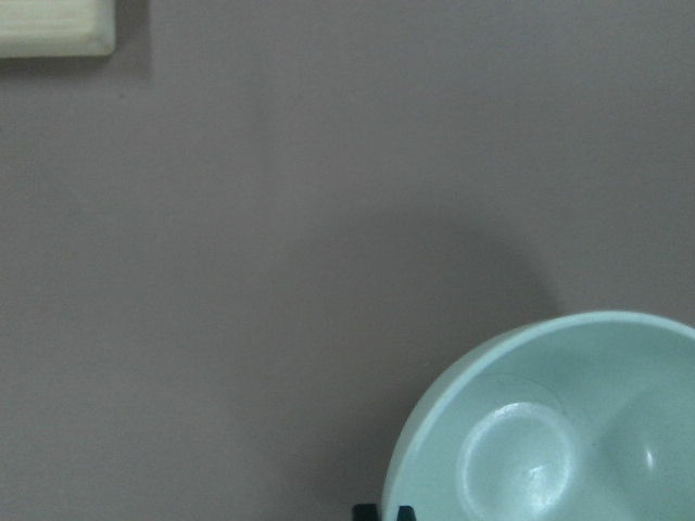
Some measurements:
[request] Please report the distance between the lens and point (4, 427).
1) 10.8cm
2) 19.4cm
3) 6.0cm
[reply] 2) 19.4cm
[request] Point (196, 225) — depth?
1) 6.8cm
2) 11.5cm
3) 19.4cm
[reply] 3) 19.4cm
[request] What's the range from the camera to point (545, 61)?
1) 9.8cm
2) 20.0cm
[reply] 2) 20.0cm
[request] How far off is point (460, 60) from point (196, 225)?
1) 6.5cm
2) 12.1cm
[reply] 2) 12.1cm
[request] i need the depth for point (282, 233)
1) 32.2cm
2) 19.7cm
[reply] 2) 19.7cm
[request] what depth is point (460, 60) at
1) 19.8cm
2) 31.1cm
[reply] 1) 19.8cm
[request] Tell me how far into the scene point (25, 157) sits, measured from the camera.
1) 12.1cm
2) 18.7cm
[reply] 2) 18.7cm
